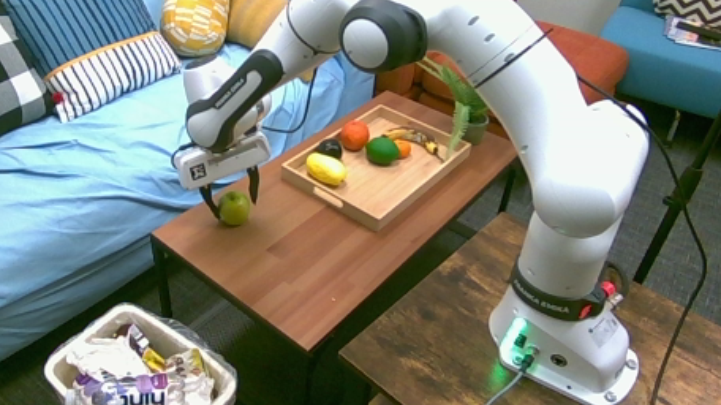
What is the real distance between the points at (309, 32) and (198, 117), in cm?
26.3
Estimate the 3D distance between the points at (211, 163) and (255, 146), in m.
0.101
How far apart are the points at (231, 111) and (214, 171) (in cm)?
26.1
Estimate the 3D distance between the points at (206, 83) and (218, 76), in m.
0.028
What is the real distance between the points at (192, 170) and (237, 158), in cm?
10.0
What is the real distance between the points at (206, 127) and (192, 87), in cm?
13.5
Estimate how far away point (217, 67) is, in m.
1.186
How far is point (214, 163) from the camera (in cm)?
129.2
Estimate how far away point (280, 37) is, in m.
0.989
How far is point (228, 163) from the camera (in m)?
1.306
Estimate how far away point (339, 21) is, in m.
0.931
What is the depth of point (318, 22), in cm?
94.3
